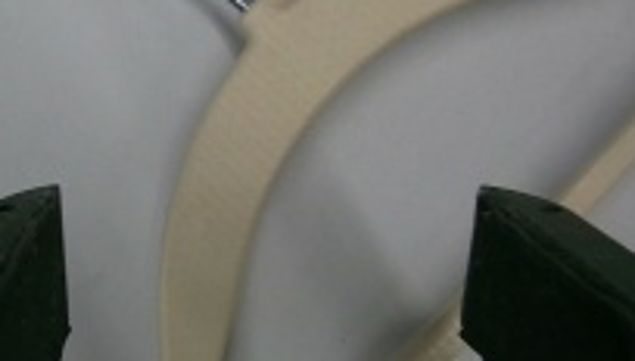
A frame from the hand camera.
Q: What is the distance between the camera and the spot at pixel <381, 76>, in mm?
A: 146 mm
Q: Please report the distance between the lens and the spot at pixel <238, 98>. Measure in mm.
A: 136 mm
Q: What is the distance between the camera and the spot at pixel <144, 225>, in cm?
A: 13.7 cm
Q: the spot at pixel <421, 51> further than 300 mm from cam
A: no
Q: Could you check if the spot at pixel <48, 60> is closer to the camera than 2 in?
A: no
